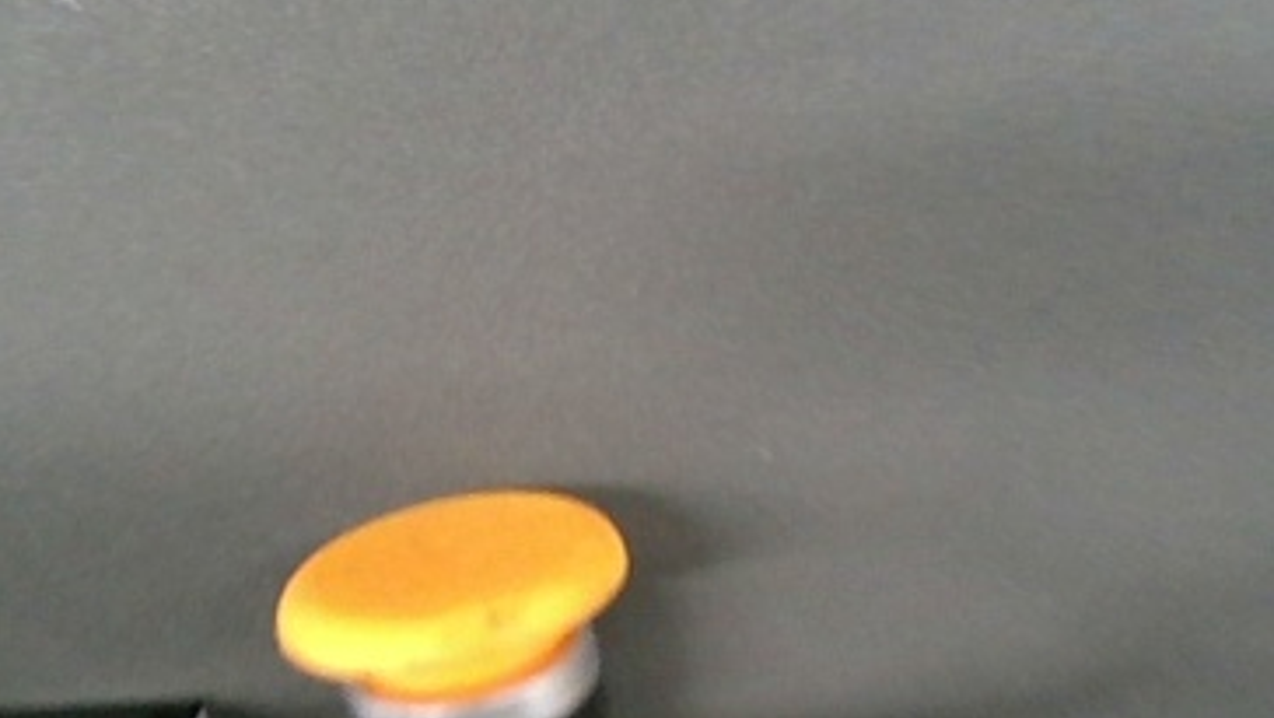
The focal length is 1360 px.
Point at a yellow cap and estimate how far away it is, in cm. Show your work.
Location: (442, 600)
Edges: (280, 642), (626, 556)
Size in pixels = √((626 − 280)² + (642 − 556)²) = 357 px
Physical size ≈ 3.9 cm
Distance from the camera = focal length × physical size ÷ size in pixels = 1360 × 3.9 ÷ 357 = 14.9 cm
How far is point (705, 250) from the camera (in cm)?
16.2
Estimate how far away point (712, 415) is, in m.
0.167
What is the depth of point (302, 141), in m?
0.160
